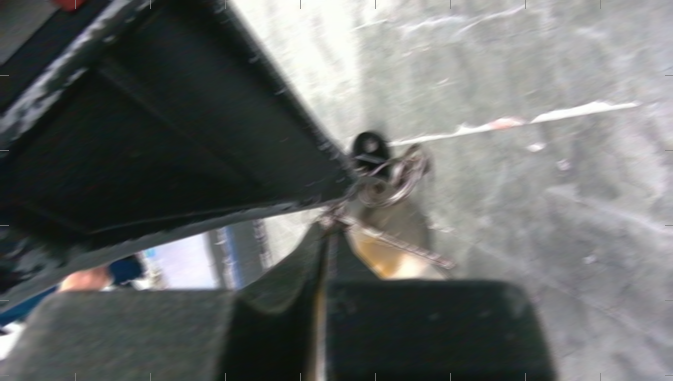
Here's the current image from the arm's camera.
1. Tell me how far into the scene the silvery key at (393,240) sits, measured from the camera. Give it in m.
Approx. 0.144 m.
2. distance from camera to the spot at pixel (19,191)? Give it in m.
Approx. 0.069 m.
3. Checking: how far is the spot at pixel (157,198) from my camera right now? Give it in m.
Approx. 0.085 m.
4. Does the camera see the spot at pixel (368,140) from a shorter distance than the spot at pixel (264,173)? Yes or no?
No.
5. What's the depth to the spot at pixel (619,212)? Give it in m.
Approx. 0.093 m.
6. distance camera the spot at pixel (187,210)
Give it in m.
Approx. 0.090 m.
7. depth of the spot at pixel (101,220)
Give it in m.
Approx. 0.079 m.
